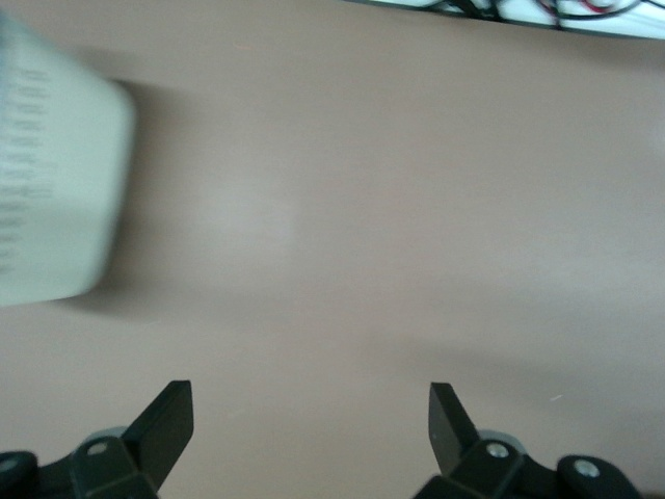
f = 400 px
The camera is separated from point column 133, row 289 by 459 millimeters.
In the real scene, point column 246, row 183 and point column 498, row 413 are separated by 363 millimeters, point to point.
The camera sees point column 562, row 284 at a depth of 409 millimeters.
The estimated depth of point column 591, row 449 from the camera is 407 millimeters.
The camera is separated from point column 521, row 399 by 414 millimeters.
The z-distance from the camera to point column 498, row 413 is 416 millimeters.
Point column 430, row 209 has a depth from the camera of 424 millimeters.
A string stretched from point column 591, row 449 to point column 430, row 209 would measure 295 millimeters.
